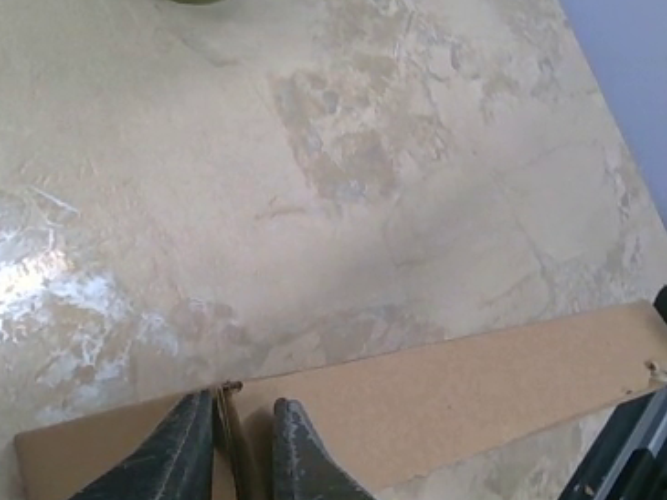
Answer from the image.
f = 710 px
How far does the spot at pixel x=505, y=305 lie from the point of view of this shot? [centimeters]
45.9 centimeters, roughly.
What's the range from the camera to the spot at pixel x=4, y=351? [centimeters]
I'd estimate 24.1 centimeters.
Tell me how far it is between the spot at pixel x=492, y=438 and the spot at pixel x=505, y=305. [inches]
About 11.0 inches.
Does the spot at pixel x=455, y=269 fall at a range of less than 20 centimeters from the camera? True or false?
False.
